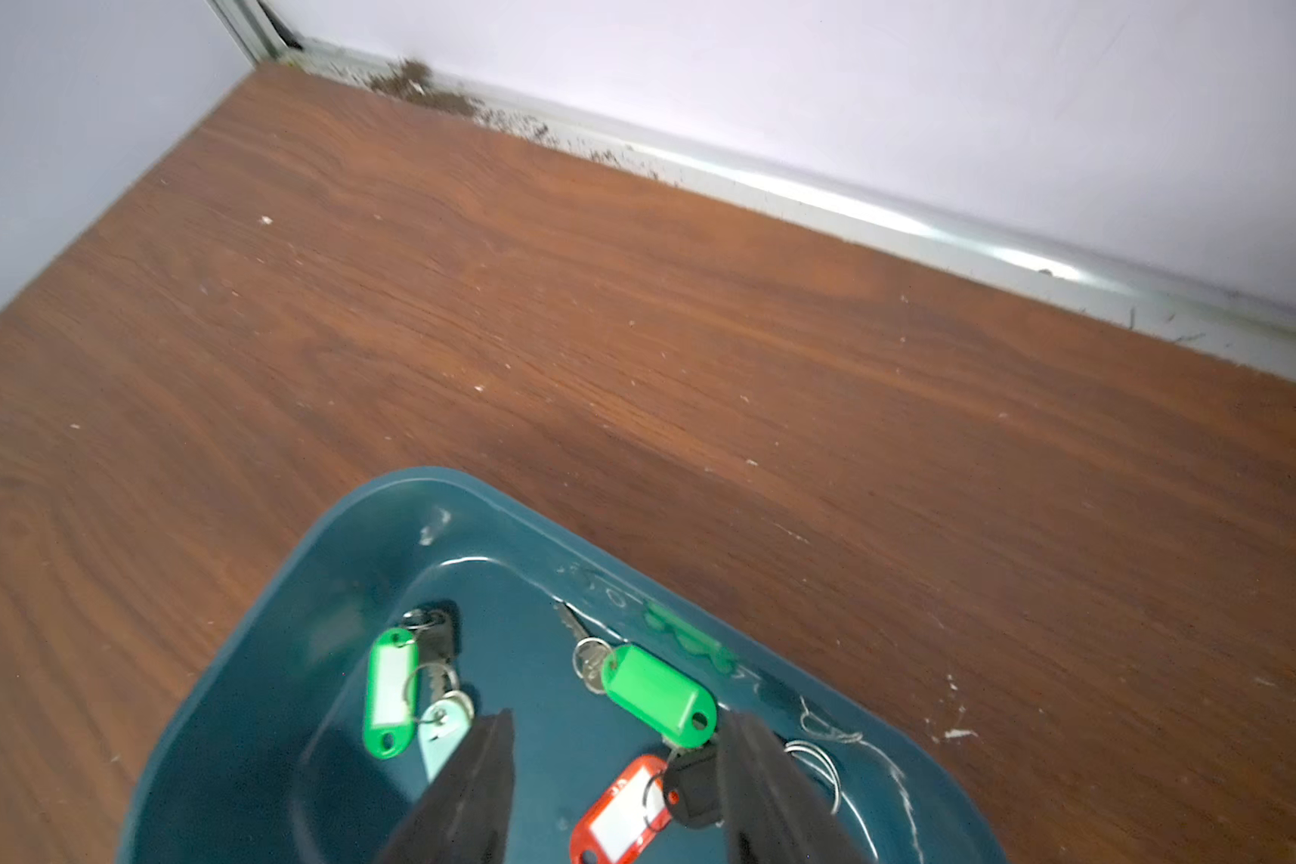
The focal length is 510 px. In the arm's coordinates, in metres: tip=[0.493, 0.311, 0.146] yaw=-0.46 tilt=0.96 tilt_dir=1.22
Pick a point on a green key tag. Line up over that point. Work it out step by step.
Green key tag: at (648, 688)
Spot straight below the gripper: (643, 745)
Gap right in the image ≈ 0.004 m
Gap up in the image ≈ 0.019 m
Image right, in the arm's axes = (cos(yaw), sin(yaw)) = (cos(-0.46), sin(-0.46)) = (0.896, -0.444)
Image up, in the arm's axes = (-sin(yaw), cos(yaw)) = (0.444, 0.896)
Move = gap right · image right + gap up · image up = 0.004 · (0.896, -0.444) + 0.019 · (0.444, 0.896) = (0.012, 0.015) m
Goal = tip + move = (0.493, 0.311) + (0.012, 0.015) = (0.505, 0.326) m
Distance to move = √(0.012² + 0.015²) = 0.019 m
Lined up to begin with (within 0.02 m)? 0.019 < 0.02, so yes
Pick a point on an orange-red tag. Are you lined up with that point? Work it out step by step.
Orange-red tag: at (618, 826)
Spot straight below the gripper: (643, 745)
Gap right in the image ≈ -0.009 m
Gap up in the image ≈ -0.026 m
Image right, in the arm's axes = (cos(yaw), sin(yaw)) = (cos(-0.46), sin(-0.46)) = (0.896, -0.444)
Image up, in the arm's axes = (-sin(yaw), cos(yaw)) = (0.444, 0.896)
Move = gap right · image right + gap up · image up = -0.009 · (0.896, -0.444) + (-0.026) · (0.444, 0.896) = (-0.020, -0.019) m
Goal = tip + move = (0.493, 0.311) + (-0.020, -0.019) = (0.473, 0.292) m
Distance to move = √((-0.020)² + (-0.019)²) = 0.028 m
Lined up (within 0.02 m)? 0.028 ≥ 0.02, so no
